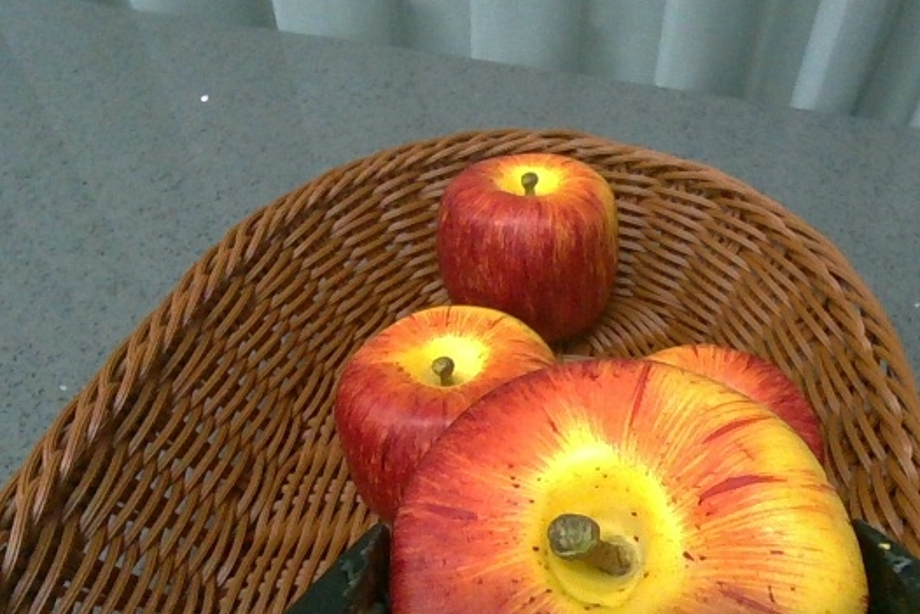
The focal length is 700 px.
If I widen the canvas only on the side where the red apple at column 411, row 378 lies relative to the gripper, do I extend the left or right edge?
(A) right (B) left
(B) left
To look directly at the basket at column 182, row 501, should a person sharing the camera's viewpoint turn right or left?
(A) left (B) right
(A) left
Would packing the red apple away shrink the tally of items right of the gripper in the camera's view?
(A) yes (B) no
(B) no
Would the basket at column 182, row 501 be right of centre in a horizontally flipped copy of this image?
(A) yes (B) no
(A) yes
